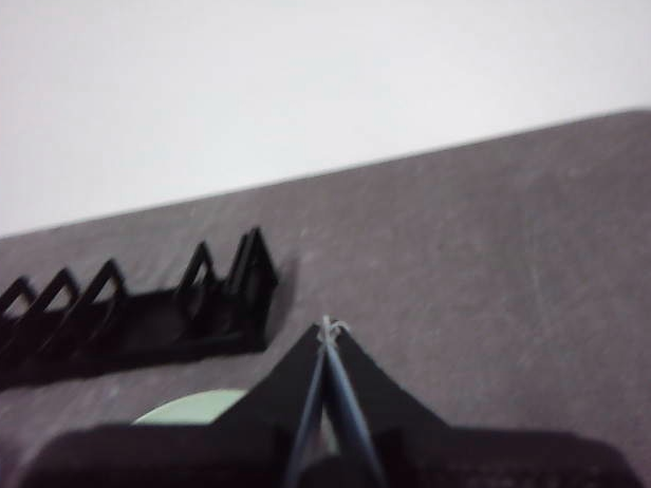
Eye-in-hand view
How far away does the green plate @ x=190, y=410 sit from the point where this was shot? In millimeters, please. 395 mm
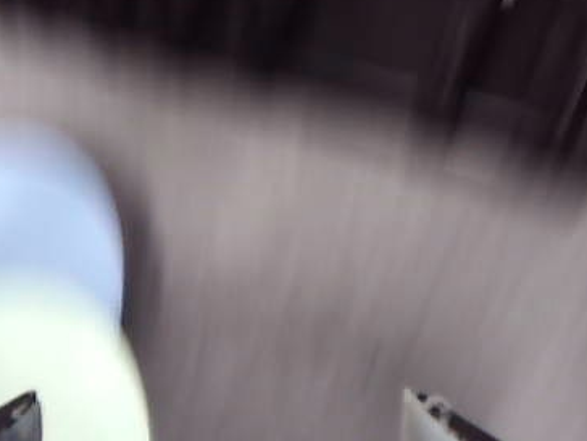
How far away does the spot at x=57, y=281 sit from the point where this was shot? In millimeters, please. 432 mm
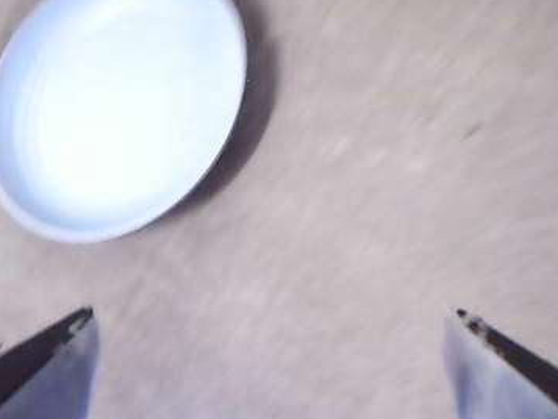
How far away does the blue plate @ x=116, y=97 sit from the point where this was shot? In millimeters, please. 485 mm
